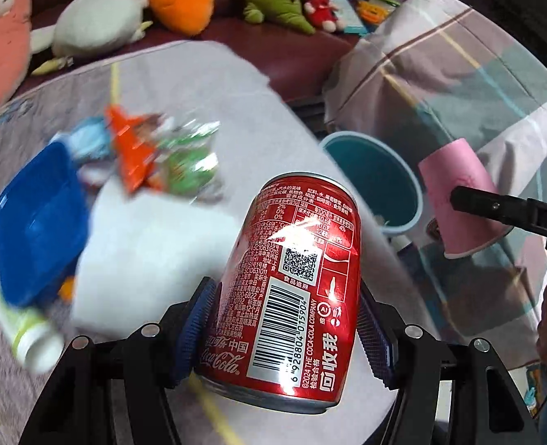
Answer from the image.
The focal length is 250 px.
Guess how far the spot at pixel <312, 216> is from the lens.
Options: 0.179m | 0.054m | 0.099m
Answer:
0.099m
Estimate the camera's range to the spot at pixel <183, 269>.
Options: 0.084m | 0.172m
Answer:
0.172m
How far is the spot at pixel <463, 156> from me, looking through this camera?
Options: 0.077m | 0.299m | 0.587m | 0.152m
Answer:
0.152m
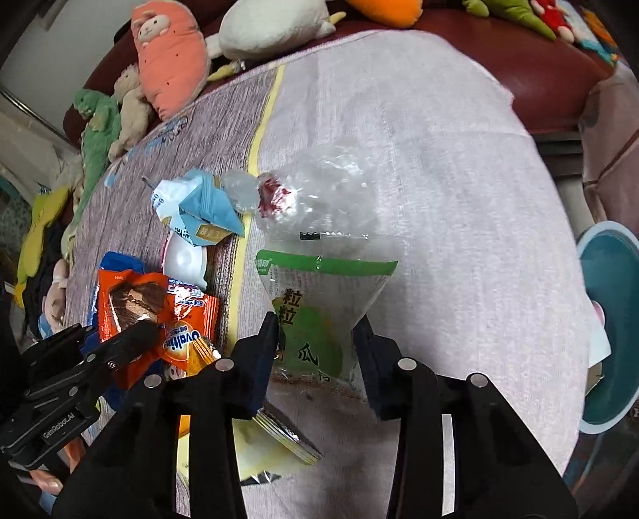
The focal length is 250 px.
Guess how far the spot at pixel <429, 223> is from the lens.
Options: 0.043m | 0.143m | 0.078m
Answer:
0.143m
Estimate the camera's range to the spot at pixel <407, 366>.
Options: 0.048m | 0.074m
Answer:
0.074m
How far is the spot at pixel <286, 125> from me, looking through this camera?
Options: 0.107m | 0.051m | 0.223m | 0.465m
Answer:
0.223m
